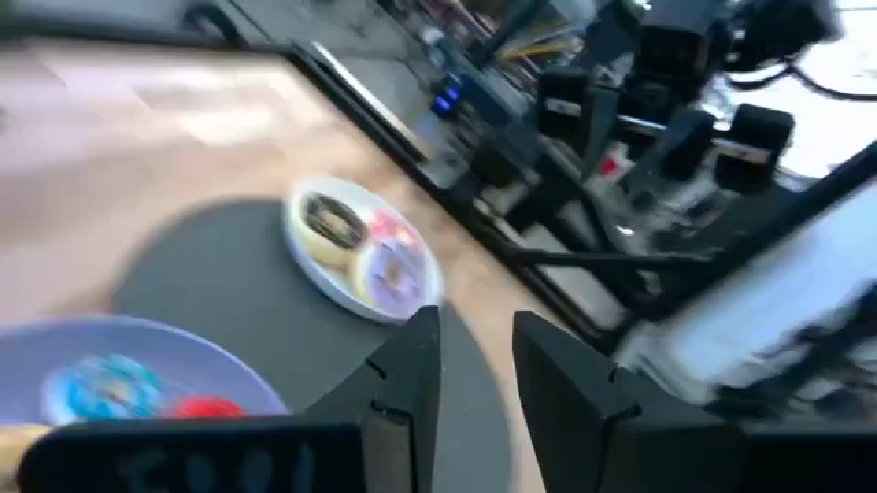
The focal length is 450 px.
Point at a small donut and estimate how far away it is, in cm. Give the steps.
Pixel: (326, 223)
Endpoints: (296, 212), (357, 248)
Size in the image = √((357 - 296)² + (248 - 212)²) = 71 px
Real size ≈ 6.6 cm
Depth = focal length × real size / size in the image = 450 × 6.6 / 71 = 41.8 cm
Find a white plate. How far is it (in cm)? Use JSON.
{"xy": [326, 185], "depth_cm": 47.9}
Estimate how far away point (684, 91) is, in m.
0.359
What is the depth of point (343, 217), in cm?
45.7
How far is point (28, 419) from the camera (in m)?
0.207
